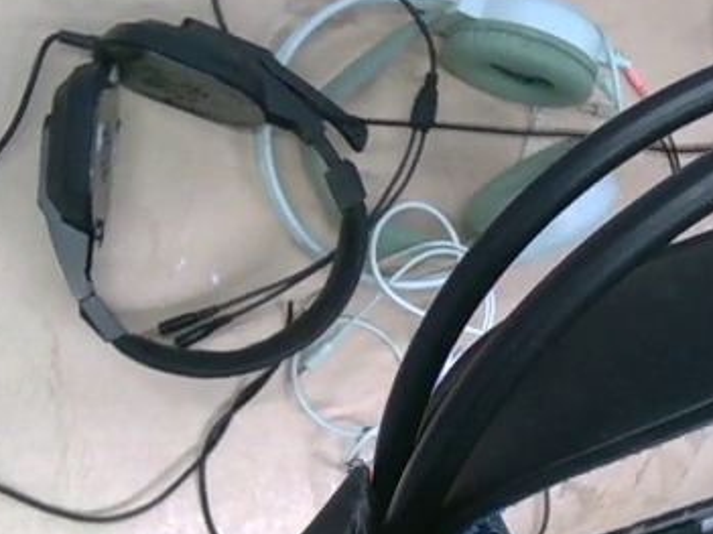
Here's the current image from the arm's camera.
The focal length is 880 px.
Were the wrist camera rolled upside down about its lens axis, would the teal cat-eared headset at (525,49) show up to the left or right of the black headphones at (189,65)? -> Left
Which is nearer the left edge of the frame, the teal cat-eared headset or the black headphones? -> The black headphones
